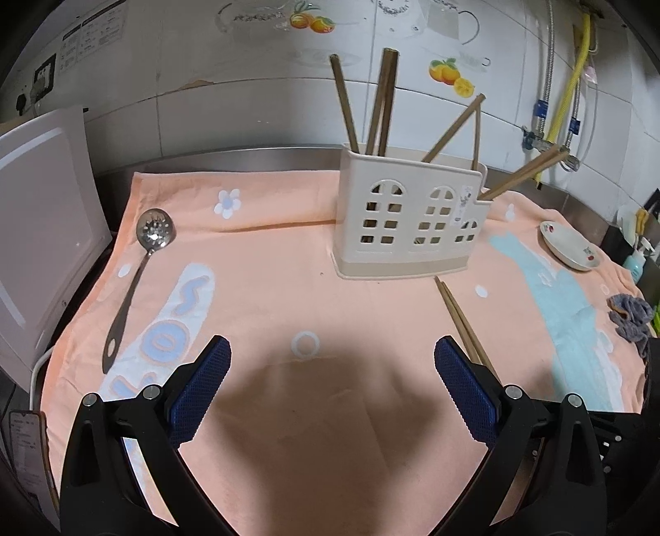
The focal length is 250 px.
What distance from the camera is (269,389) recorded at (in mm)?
181

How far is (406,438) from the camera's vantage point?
153mm

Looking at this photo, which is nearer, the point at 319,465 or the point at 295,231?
the point at 319,465

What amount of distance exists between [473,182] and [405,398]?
0.227 metres

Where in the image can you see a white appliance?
[41,247]

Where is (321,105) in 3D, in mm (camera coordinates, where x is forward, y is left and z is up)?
(325, 17, 240)

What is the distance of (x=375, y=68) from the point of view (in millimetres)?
295

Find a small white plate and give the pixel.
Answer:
[571,245]

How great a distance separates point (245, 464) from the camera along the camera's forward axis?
128 mm

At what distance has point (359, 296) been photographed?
27.3 cm

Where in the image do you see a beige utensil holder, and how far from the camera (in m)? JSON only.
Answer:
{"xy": [408, 222], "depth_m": 0.255}

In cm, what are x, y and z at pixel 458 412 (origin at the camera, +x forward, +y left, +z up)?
(16.8, -10.5, -12.2)

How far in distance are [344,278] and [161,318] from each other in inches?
8.32

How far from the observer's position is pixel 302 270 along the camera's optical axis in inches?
11.78

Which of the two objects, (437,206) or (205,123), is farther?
(205,123)

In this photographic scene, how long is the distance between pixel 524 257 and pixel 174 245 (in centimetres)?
59.4

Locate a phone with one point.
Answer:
[24, 437]

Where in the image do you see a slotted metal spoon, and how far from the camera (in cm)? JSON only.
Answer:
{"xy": [154, 230], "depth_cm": 30.3}

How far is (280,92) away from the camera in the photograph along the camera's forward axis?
301 millimetres

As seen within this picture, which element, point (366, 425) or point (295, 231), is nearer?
point (366, 425)

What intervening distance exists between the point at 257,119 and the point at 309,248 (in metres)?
0.212

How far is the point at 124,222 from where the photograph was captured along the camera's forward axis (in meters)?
0.292

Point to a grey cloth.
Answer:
[631,317]
